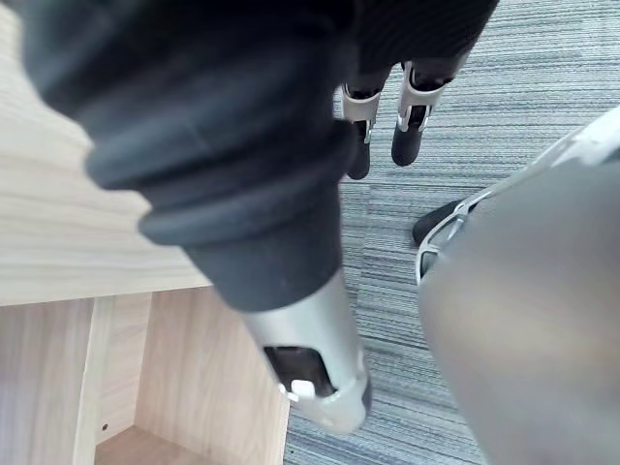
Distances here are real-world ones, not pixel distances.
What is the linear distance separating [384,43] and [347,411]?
3.62 inches

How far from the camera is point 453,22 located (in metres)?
0.076

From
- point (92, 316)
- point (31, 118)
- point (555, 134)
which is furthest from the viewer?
point (555, 134)

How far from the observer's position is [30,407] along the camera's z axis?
0.233 m

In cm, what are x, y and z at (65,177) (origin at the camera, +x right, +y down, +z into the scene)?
(-14.0, -3.9, 17.4)

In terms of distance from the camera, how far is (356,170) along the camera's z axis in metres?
0.231

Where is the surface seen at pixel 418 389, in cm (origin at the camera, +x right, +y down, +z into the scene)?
(21.9, 27.5, 55.2)

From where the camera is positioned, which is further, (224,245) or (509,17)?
(509,17)

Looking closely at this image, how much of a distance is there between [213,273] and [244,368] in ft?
1.968

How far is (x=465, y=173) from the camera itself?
1.807ft

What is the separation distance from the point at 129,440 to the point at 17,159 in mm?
679

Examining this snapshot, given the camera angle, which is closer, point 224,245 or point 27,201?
point 224,245

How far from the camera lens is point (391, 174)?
596 mm

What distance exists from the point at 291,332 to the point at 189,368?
0.668m

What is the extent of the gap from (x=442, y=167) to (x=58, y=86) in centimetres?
61.7

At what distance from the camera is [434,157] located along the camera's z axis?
0.570 meters

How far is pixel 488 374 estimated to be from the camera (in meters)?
0.171

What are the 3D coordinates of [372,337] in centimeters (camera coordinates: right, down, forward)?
(14.2, 18.8, 58.8)

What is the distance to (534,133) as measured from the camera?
1.693 feet

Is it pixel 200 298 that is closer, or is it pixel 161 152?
pixel 161 152

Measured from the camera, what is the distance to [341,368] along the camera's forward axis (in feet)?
0.197

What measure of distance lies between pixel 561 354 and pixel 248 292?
166 mm

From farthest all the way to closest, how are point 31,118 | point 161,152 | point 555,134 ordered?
point 555,134 → point 31,118 → point 161,152
